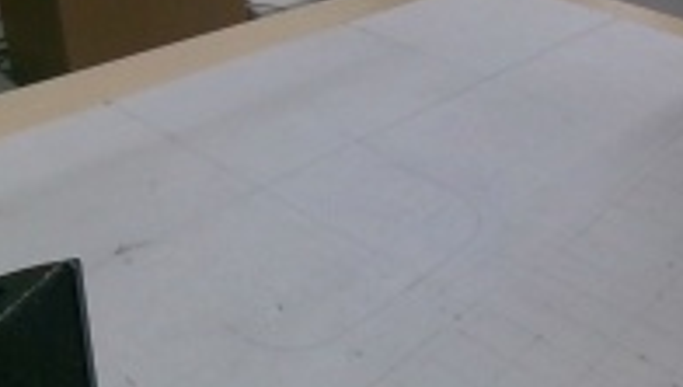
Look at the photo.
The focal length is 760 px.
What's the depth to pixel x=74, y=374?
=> 0.089 meters.
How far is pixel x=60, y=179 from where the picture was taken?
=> 0.384 meters.
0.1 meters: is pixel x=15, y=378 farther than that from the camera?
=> No.
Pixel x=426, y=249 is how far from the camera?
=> 0.346 meters.
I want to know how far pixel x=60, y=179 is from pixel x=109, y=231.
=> 0.056 meters.
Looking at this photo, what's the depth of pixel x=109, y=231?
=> 0.347 meters.
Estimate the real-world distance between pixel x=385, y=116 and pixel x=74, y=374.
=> 0.386 meters.
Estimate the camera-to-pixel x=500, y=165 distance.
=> 0.420 meters.
